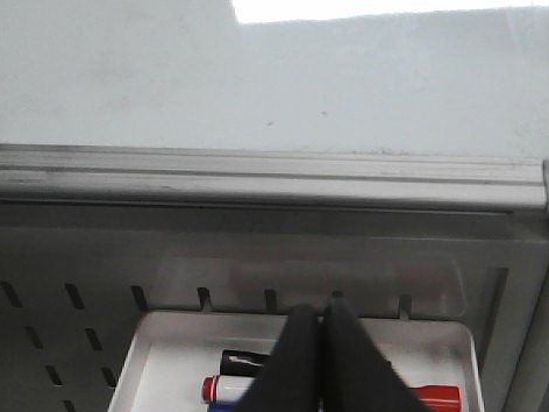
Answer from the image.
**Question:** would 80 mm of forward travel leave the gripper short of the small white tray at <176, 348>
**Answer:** yes

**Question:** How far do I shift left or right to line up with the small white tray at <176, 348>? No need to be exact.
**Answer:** left: 0.09 m

